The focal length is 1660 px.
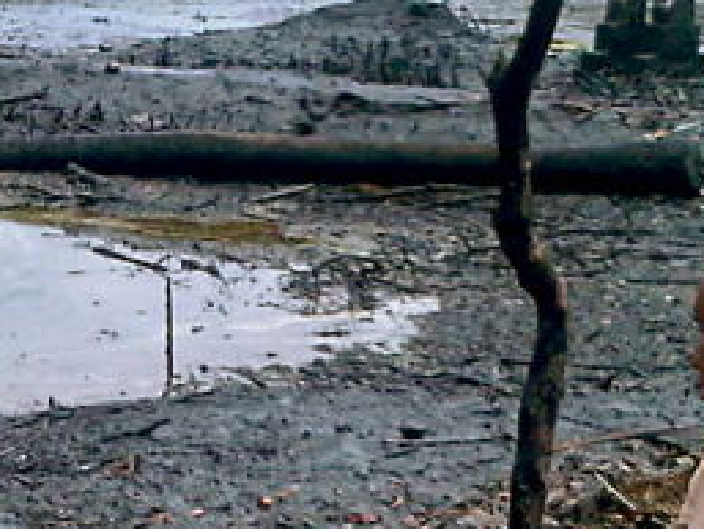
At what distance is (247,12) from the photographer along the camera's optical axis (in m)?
22.2

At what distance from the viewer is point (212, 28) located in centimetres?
2031

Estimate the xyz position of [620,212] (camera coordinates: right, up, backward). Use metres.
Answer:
(1.75, 0.34, -10.95)

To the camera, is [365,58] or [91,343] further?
[365,58]

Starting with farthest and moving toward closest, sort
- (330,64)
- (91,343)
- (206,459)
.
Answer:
(330,64) > (91,343) > (206,459)

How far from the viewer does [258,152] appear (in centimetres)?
1169

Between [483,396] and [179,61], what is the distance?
9437mm

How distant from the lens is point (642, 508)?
554 centimetres

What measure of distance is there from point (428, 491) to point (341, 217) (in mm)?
4825

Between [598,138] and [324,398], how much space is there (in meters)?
5.67

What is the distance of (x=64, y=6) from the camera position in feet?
72.1

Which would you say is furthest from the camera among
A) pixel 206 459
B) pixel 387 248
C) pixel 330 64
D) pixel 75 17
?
pixel 75 17

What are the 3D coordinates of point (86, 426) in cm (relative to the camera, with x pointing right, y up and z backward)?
(-113, -68, -709)

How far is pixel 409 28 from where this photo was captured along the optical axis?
17.9m

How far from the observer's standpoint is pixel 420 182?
37.7 feet

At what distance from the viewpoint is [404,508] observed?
20.3ft

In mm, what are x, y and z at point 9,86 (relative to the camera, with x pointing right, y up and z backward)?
(-3003, 1556, -14408)

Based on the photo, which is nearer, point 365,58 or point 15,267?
point 15,267

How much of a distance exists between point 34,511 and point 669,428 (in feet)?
8.34

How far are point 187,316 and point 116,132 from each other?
3.85 m

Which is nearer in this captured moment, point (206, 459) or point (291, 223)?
point (206, 459)

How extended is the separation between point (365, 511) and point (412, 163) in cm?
552

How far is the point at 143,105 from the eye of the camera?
1374 cm
